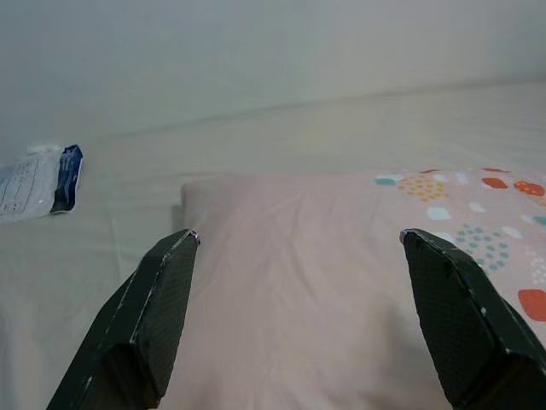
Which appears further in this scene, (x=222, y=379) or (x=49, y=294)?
(x=49, y=294)

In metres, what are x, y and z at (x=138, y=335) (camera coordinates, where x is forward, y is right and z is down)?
(0.067, -0.026, 0.025)

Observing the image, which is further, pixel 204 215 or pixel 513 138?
pixel 513 138

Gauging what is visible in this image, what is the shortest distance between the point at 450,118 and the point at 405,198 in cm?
59.9

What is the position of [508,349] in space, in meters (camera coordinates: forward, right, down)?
(0.064, 0.043, 0.027)

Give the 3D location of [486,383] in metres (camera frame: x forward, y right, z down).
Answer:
(0.070, 0.042, 0.036)

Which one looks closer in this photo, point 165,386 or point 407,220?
point 165,386

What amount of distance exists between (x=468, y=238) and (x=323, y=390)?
0.680 ft

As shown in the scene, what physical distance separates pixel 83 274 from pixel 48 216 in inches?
7.00

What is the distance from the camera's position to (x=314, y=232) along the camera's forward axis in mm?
362

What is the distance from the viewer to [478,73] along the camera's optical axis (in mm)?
981

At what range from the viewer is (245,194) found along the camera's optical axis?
0.416 meters

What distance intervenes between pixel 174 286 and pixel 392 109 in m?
0.898

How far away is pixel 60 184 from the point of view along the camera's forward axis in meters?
0.688

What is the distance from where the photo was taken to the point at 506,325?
0.069 meters

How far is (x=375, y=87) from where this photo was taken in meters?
0.911

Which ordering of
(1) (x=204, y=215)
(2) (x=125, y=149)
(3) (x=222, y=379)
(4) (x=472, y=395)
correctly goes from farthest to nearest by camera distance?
(2) (x=125, y=149), (1) (x=204, y=215), (3) (x=222, y=379), (4) (x=472, y=395)

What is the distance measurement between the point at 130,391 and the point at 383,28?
2.994 feet

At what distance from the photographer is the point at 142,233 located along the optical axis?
1.971 ft

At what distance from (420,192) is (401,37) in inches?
23.65

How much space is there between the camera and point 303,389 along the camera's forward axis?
27.4 centimetres

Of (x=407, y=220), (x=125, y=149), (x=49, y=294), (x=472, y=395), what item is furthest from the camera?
(x=125, y=149)

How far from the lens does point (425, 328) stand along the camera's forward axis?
9.5 cm
